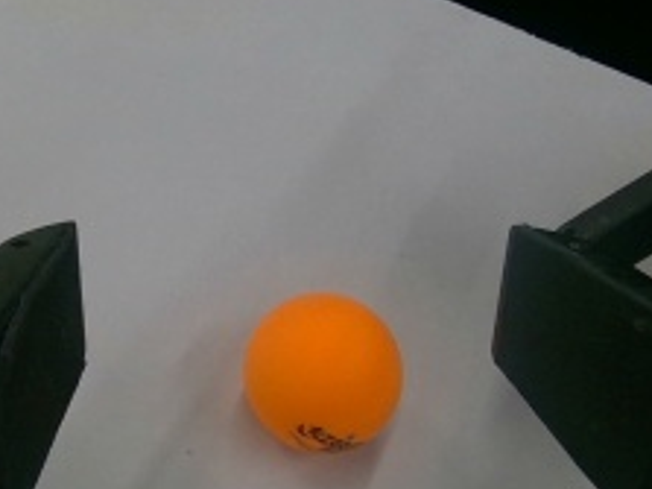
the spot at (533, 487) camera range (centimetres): 18.5
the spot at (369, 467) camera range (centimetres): 17.4
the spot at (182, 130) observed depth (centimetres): 23.3
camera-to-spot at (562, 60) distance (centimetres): 33.3
